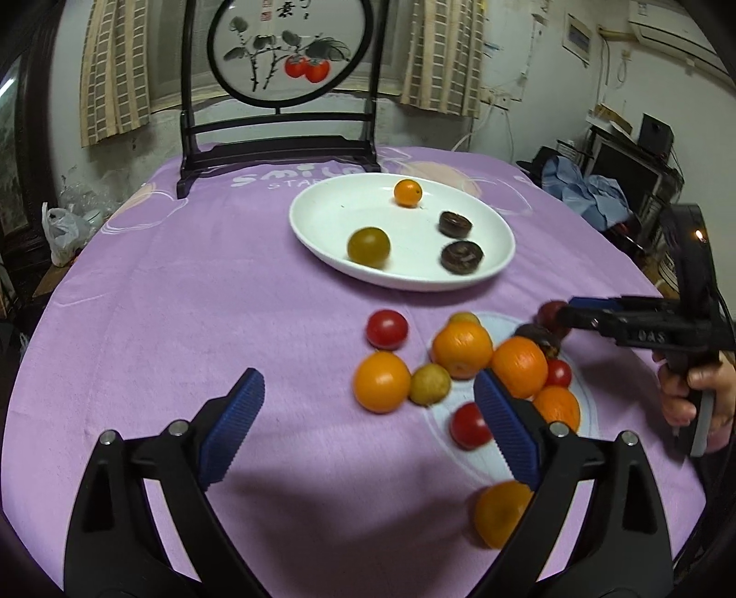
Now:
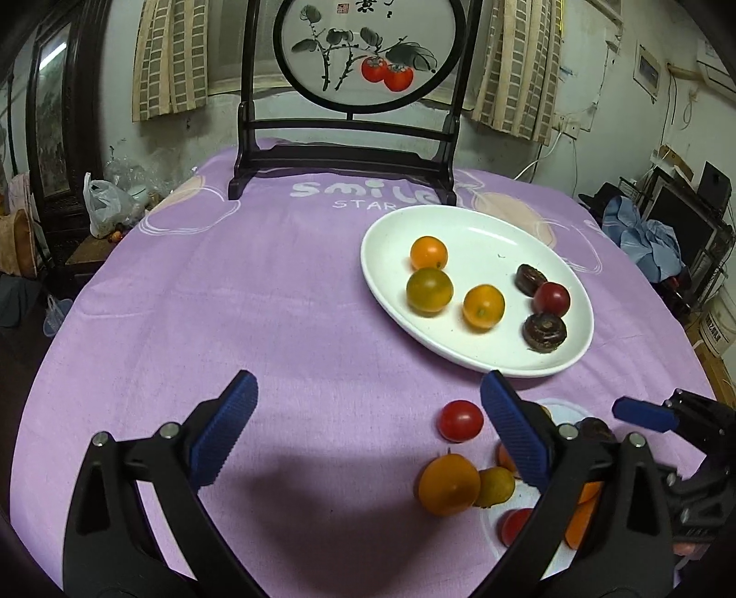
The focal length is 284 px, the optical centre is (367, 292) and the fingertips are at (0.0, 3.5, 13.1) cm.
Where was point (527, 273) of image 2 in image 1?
[449, 218]
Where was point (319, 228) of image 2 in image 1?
[256, 206]
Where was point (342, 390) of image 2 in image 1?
[280, 317]
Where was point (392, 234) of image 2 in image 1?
[317, 200]
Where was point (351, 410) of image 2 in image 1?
[288, 331]
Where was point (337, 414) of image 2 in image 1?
[276, 336]
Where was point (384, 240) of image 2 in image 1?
[311, 204]
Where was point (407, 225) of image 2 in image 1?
[331, 191]
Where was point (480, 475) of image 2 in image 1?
[413, 373]
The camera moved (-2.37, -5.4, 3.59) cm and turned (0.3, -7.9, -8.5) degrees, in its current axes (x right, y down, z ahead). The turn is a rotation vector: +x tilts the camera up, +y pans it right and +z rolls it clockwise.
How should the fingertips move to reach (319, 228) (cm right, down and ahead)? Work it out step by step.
Same point in image 1: (256, 206)
Lens distortion: too large to triangulate
Depth by eye ≈ 32.6 cm
Right of the camera ≈ -5.7 cm
Down from the camera ≈ -7.5 cm
Offset = (right, down, depth) − fingertips = (-5.7, -7.5, 32.6) − (0.0, 3.5, 13.1) = (-5.7, -11.0, 19.5) cm
Between the fingers? no
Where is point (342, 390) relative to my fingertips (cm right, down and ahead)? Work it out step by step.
Same point in image 1: (280, 317)
Lens distortion: small
With the camera's turn undone = (280, 317) rotated by (-0.3, 7.9, 8.5) degrees = (318, 308)
Disparity in y = 308 − 390 = -82 px
Pixels from centre = 308 − 292 = 16 px
Depth = (focal length × move down − pixels from centre × move ahead) / disparity = (284 × (-5.4) − 16 × 3.59) / (-82) = (-1533.6 − 57.44) / (-82) = -1591.04 / (-82) = 19.4 cm
Right of the camera ≈ -1.8 cm
Down from the camera ≈ 7.0 cm
Offset = (right, down, depth) − fingertips = (-1.8, 7.0, 19.4) − (0.0, 3.5, 13.1) = (-1.8, 3.5, 6.3) cm
Between the fingers? no
